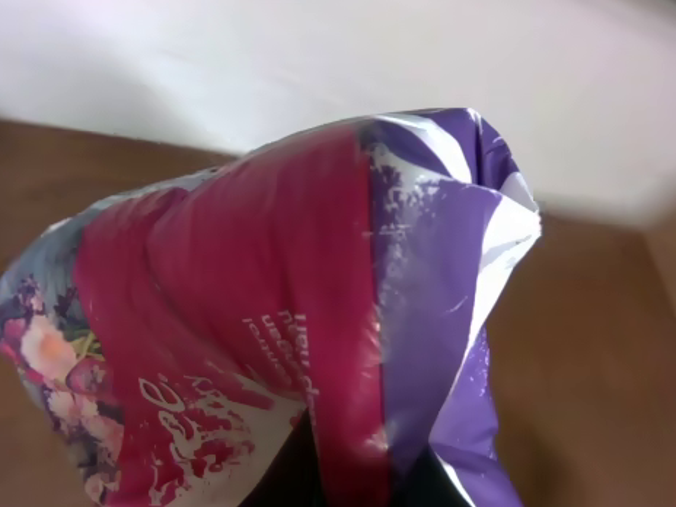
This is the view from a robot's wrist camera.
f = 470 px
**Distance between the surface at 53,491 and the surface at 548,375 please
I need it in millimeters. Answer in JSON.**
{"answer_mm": 634}

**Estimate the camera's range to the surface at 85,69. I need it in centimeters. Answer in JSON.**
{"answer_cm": 49.8}

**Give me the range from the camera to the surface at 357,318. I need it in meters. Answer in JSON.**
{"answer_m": 0.068}

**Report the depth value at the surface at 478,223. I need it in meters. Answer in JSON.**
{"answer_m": 0.074}

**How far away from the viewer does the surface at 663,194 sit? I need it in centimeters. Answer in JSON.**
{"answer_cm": 92.2}

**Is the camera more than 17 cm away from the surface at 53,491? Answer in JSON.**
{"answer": true}

